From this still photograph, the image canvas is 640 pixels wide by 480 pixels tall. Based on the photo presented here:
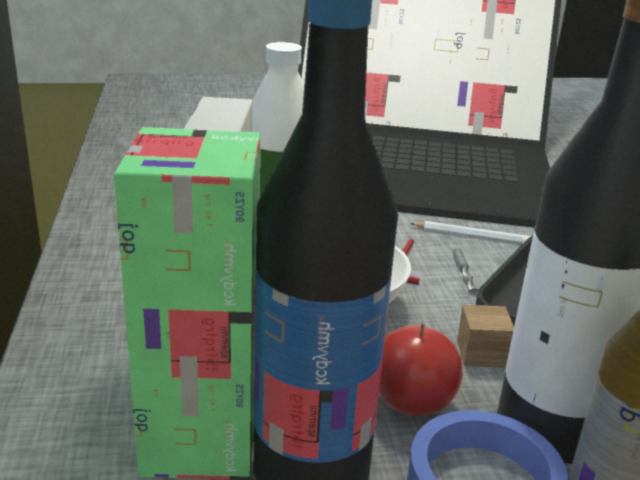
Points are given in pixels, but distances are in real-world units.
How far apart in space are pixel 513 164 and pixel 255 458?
2.004 ft

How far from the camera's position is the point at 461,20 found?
1.041 m

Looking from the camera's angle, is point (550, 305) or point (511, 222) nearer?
point (550, 305)

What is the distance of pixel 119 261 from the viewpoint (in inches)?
27.96

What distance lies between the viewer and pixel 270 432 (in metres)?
0.439

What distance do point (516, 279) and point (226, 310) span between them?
0.382 m

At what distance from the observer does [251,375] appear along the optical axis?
1.456 feet

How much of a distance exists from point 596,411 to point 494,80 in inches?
27.02

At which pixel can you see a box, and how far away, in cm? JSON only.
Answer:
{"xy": [190, 298], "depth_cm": 41.0}

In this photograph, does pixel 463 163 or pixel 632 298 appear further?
pixel 463 163

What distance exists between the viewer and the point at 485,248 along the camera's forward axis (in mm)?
773

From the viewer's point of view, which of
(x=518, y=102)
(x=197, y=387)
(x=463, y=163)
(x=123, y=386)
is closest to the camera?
(x=197, y=387)

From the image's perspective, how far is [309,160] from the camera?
36.7cm

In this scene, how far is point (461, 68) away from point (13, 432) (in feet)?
2.505

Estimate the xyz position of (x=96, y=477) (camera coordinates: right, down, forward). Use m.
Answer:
(-0.140, 0.149, 0.469)

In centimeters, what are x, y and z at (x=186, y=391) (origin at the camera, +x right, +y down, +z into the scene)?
(-7.9, 8.9, 44.0)

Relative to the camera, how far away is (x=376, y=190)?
377 millimetres

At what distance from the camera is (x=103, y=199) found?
83.0 cm
